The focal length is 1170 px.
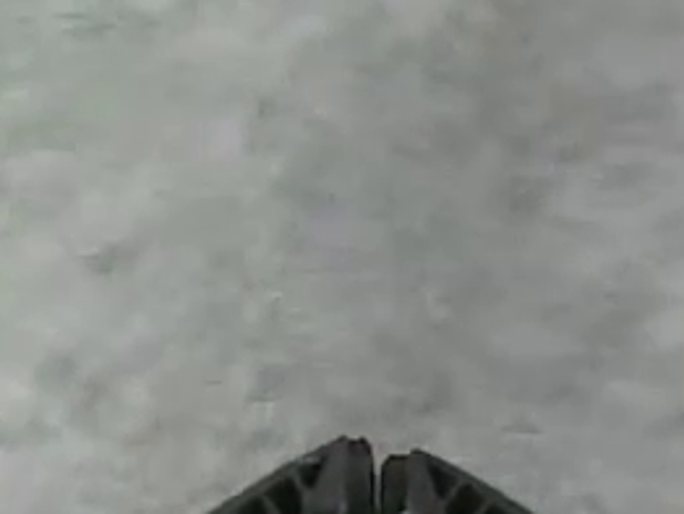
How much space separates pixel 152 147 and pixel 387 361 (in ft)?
0.26

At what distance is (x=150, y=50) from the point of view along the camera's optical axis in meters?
0.30

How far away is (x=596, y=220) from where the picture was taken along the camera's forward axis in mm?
275

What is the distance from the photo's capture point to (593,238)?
27.4cm

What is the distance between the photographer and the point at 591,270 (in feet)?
0.90

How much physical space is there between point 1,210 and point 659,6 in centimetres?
16.8

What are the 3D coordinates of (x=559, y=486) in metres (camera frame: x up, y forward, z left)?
(-0.052, 0.263, -0.049)

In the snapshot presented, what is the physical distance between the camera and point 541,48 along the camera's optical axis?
0.939 feet

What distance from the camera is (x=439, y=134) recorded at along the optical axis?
286mm

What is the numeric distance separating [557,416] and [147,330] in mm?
99

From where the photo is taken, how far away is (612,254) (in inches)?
10.74

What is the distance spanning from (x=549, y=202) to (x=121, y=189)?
0.341ft

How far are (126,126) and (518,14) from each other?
0.328 feet

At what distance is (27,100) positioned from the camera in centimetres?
30.3

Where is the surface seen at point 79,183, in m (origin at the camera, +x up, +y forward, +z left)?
(0.018, 0.296, 0.063)

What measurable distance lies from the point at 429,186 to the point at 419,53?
0.03m

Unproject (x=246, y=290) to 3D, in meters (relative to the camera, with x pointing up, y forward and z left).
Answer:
(-0.008, 0.285, 0.023)

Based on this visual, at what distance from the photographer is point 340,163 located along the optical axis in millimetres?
288
